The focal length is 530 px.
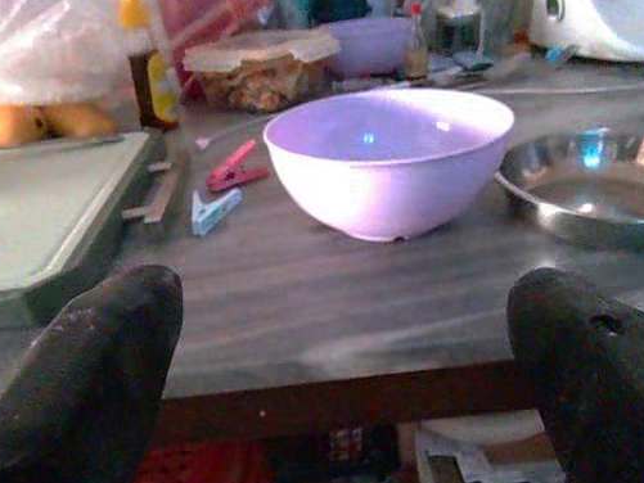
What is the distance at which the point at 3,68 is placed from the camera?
466mm

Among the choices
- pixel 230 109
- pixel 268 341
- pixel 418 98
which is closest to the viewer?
pixel 268 341

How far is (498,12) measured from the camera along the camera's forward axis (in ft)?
2.568

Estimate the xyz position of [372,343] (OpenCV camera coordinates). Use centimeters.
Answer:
(2.3, 4.6, 23.2)

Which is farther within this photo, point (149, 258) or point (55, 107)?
point (55, 107)

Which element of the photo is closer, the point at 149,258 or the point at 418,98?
the point at 149,258

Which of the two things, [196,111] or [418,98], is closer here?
[418,98]

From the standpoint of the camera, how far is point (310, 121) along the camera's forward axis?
347 mm

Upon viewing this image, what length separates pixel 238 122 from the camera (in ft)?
1.845

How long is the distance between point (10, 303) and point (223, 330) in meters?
0.108

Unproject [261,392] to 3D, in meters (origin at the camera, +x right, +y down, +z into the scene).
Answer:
(-0.027, 0.069, 0.233)

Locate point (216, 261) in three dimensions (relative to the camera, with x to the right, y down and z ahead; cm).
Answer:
(-6.2, 1.2, 30.6)

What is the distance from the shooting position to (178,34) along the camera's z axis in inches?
25.17

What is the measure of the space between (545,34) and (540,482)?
57.9 centimetres

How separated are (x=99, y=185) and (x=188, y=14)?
0.342 m

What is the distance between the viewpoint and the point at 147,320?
79mm

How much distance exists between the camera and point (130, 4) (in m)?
0.508

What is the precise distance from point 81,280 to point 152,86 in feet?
1.048

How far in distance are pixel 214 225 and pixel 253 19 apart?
44.6 cm

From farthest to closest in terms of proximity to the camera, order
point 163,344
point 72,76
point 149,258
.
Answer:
point 72,76
point 149,258
point 163,344

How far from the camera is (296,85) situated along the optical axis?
579 mm

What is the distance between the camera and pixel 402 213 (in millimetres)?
268

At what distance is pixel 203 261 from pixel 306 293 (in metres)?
0.074
